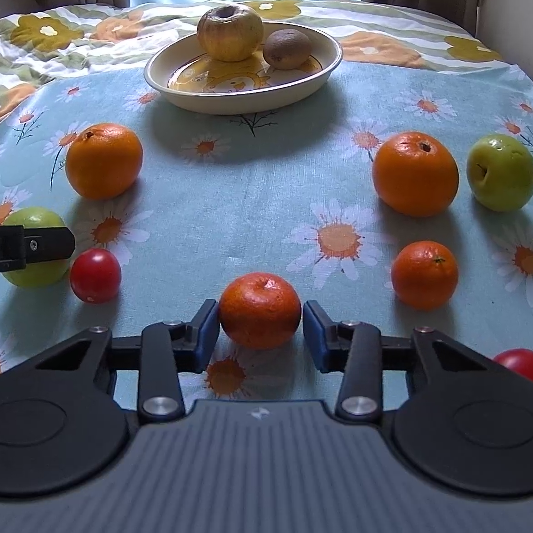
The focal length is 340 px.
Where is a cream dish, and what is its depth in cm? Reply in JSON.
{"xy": [182, 99], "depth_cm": 26.4}
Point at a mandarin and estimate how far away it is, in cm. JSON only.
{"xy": [260, 309], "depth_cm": 12.8}
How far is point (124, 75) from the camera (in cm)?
38.2
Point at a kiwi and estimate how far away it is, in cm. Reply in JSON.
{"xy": [286, 48], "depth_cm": 30.4}
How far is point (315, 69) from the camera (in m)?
0.322
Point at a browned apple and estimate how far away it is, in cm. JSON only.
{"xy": [229, 32], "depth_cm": 30.7}
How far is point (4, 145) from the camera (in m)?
0.318
